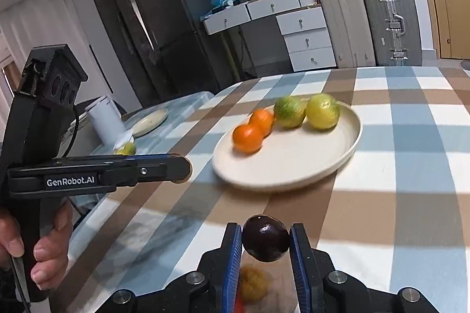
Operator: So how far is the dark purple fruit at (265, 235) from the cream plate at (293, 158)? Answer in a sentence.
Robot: Taking depth into account, the dark purple fruit at (265, 235) and the cream plate at (293, 158) are 189 mm apart.
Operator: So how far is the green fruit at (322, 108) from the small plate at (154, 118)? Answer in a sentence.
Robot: Taking depth into account, the green fruit at (322, 108) and the small plate at (154, 118) are 827 mm apart.
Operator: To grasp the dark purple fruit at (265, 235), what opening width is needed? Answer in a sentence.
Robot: The breadth of the dark purple fruit at (265, 235) is about 25 mm.
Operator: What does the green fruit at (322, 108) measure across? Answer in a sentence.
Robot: The true width of the green fruit at (322, 108) is 46 mm.
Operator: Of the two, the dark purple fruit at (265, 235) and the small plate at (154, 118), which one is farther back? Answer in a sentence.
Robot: In terms of distance to the camera, between the dark purple fruit at (265, 235) and the small plate at (154, 118) the larger belongs to the small plate.
